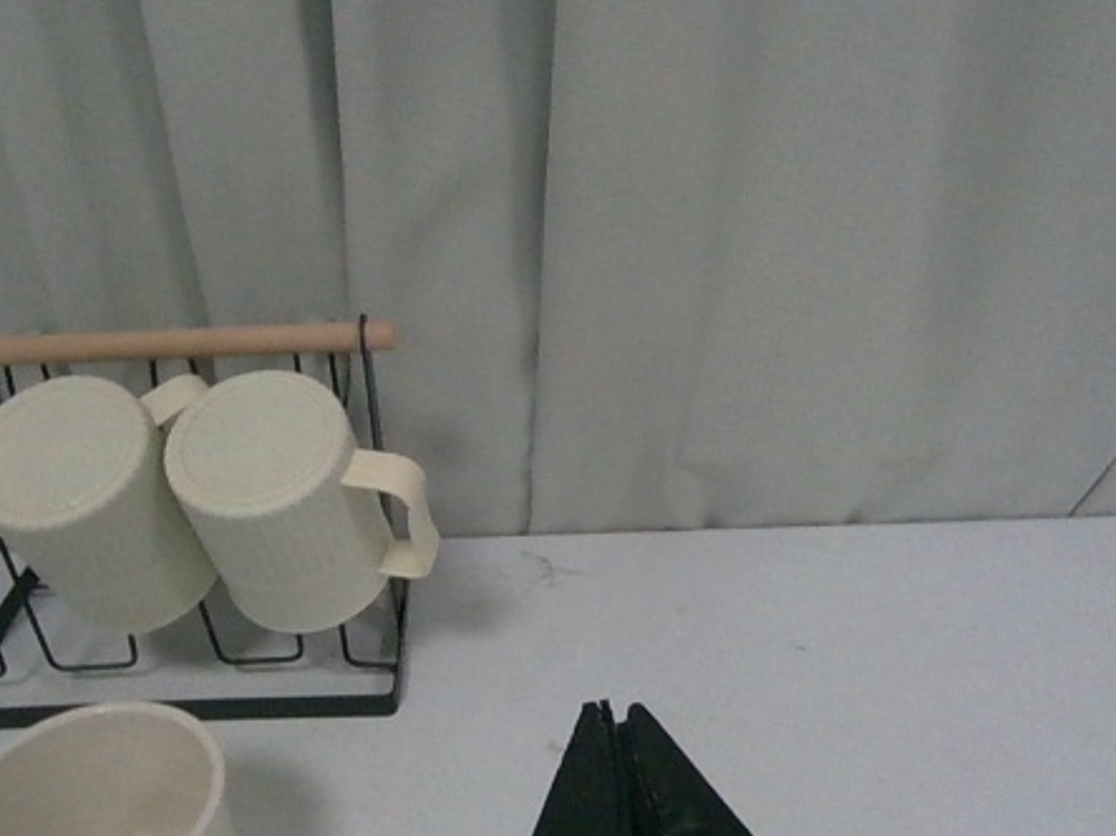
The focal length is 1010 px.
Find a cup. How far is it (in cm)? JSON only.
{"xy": [275, 484], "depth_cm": 39.2}
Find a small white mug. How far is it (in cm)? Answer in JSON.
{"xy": [64, 467], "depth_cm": 39.5}
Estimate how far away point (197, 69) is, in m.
0.430
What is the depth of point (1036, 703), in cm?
49.0
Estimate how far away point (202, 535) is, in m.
0.407
